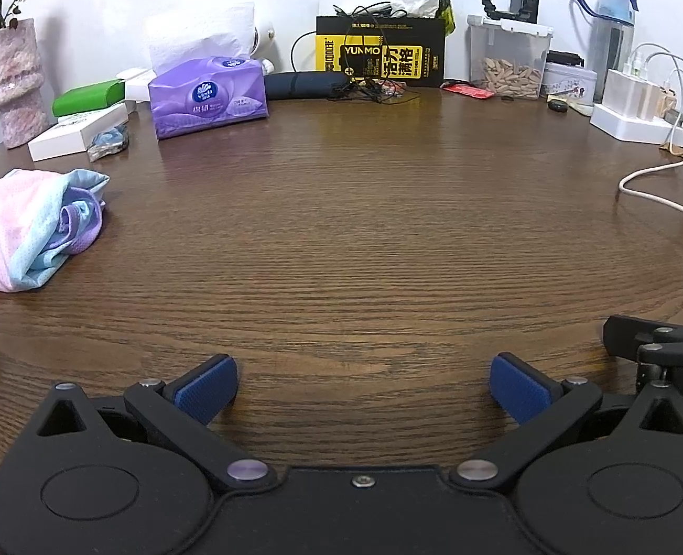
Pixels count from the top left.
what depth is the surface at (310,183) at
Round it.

About 28cm.

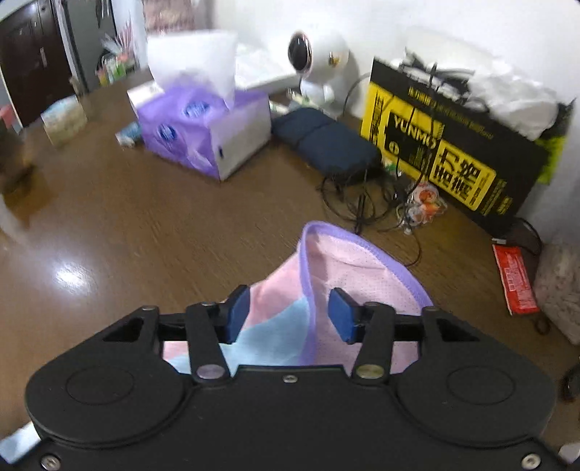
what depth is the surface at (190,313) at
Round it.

About 8cm.

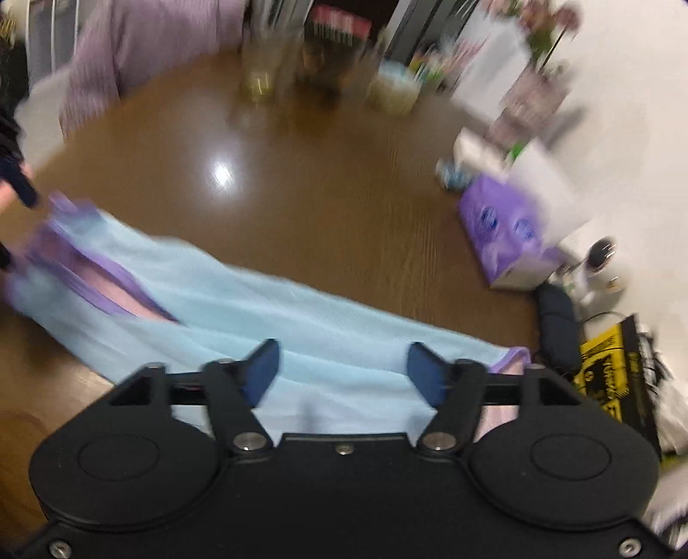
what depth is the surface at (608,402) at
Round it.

About 25cm.

